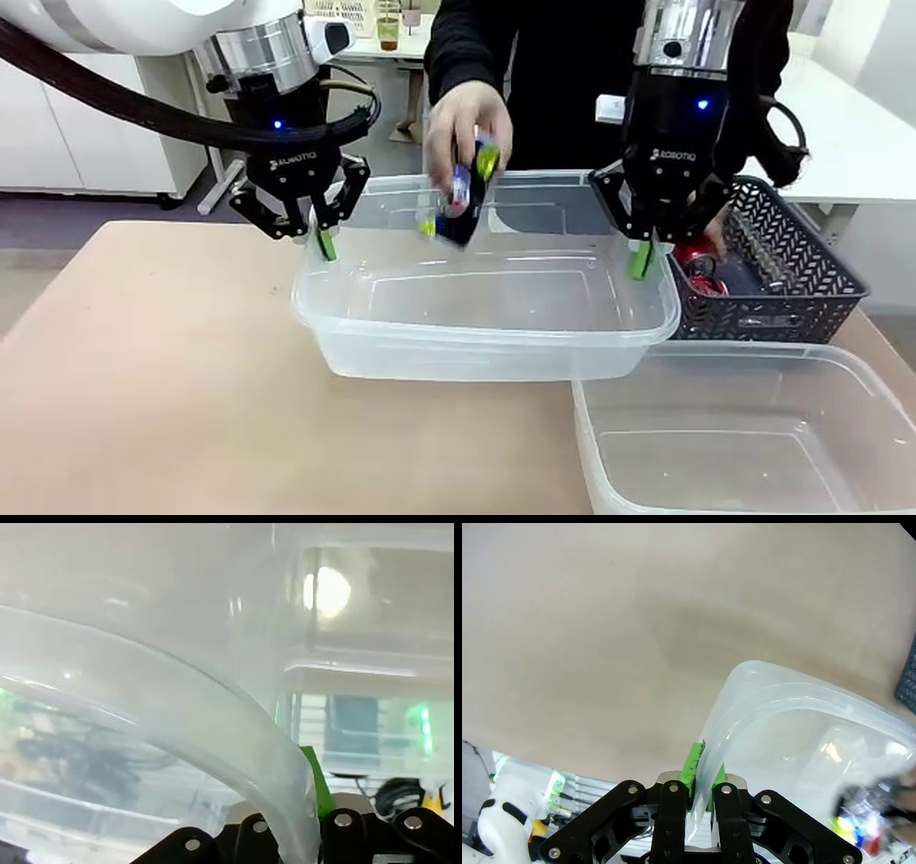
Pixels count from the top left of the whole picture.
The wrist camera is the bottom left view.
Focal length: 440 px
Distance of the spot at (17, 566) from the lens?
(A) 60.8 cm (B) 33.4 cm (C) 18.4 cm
(B) 33.4 cm
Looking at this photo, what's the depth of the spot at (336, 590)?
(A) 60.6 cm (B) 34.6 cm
(B) 34.6 cm
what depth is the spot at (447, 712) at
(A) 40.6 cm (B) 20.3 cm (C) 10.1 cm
(A) 40.6 cm
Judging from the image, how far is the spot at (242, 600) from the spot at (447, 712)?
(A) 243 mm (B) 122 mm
(A) 243 mm
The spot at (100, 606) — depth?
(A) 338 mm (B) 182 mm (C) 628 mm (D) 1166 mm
(A) 338 mm
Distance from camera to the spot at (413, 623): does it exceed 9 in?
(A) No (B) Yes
(B) Yes
